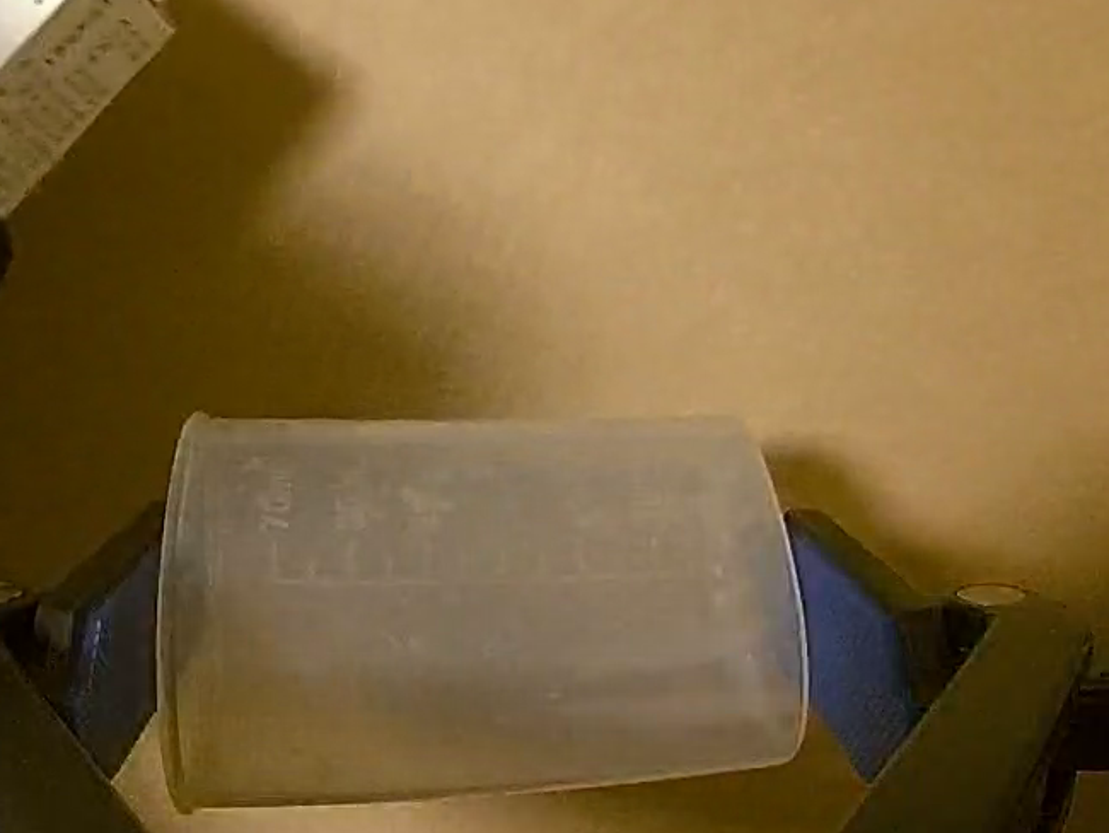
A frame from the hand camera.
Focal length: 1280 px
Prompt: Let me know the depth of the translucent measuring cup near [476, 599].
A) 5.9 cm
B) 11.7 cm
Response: B) 11.7 cm

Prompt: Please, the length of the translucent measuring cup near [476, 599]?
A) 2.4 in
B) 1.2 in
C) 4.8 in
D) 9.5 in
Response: A) 2.4 in

